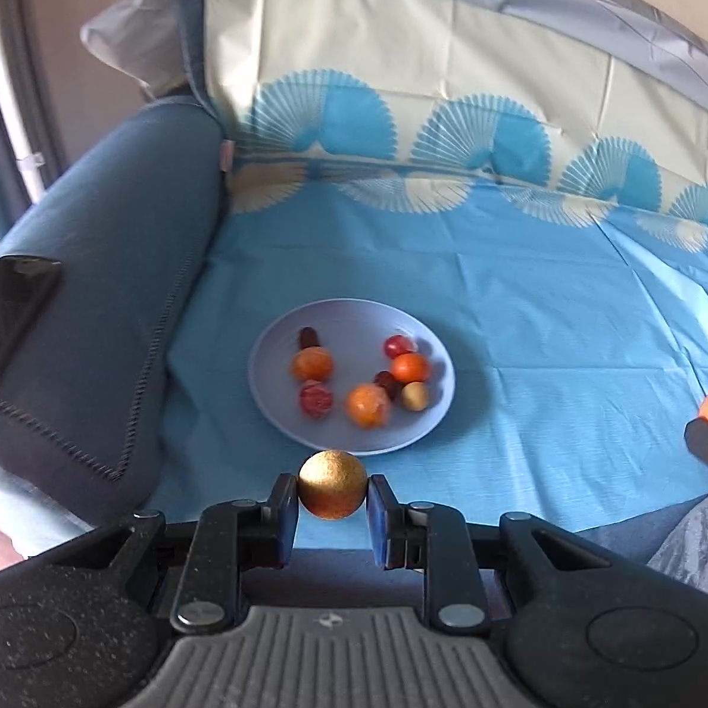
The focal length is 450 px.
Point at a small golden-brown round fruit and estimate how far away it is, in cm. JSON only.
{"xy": [332, 483], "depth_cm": 13.6}
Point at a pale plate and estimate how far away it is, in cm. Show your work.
Pixel: (281, 420)
Edge pixels: (248, 360), (453, 393)
Size in the image = sqrt((453 - 248)**2 + (393 - 360)**2) = 208 px
Physical size ~ 19.9 cm
Distance = focal length * physical size / size in the image = 450 * 19.9 / 208 = 43.1 cm
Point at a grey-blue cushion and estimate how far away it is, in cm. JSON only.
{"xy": [109, 247], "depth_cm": 36.2}
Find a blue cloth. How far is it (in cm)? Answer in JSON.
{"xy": [555, 312], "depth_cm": 52.9}
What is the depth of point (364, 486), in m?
0.139
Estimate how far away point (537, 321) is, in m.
0.517
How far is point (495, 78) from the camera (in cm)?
59.5
